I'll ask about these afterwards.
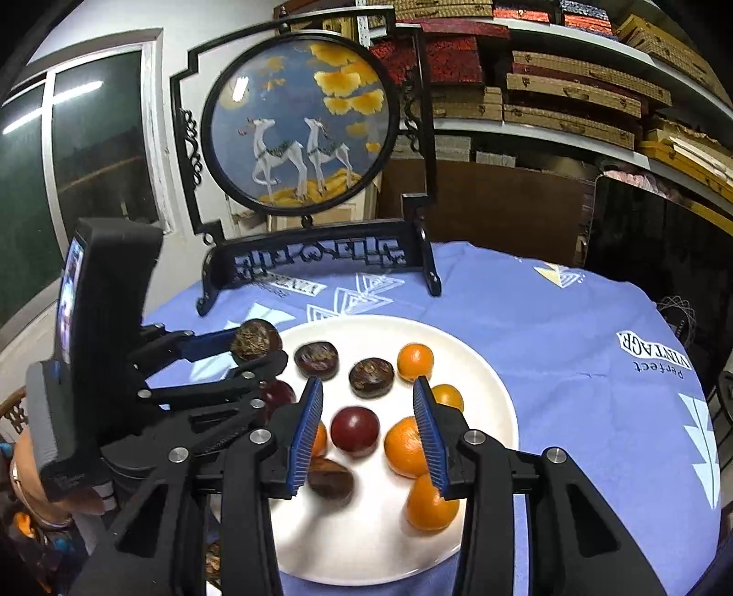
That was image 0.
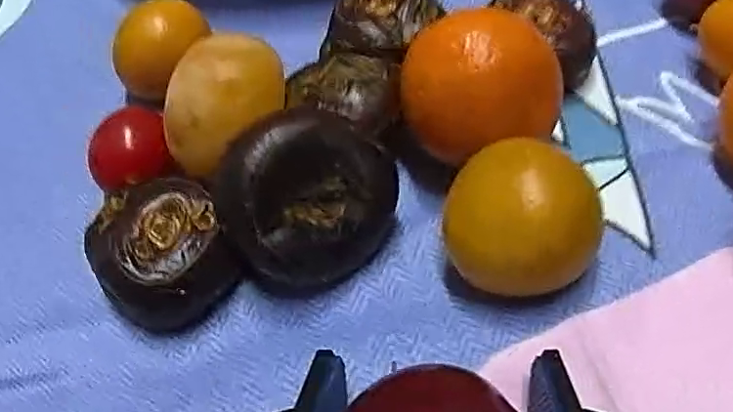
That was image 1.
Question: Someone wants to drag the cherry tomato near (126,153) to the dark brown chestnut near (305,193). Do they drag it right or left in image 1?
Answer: Right.

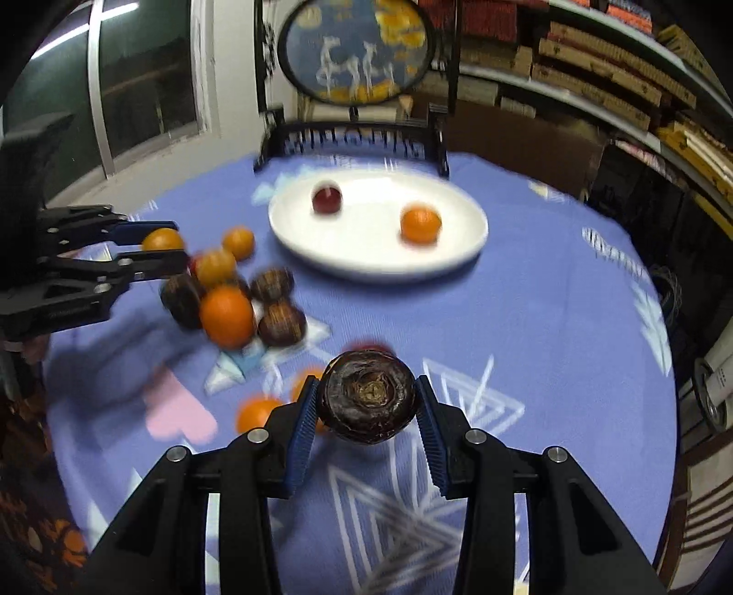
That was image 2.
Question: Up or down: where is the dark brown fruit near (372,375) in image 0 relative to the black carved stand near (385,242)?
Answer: Down.

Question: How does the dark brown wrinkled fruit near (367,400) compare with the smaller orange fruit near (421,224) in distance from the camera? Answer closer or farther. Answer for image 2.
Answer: Closer.

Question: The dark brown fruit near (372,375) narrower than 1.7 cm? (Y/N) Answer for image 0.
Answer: N.

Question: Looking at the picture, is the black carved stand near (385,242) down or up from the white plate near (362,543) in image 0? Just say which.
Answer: Up.

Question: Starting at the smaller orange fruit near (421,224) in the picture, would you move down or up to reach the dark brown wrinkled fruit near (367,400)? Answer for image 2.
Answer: Down.

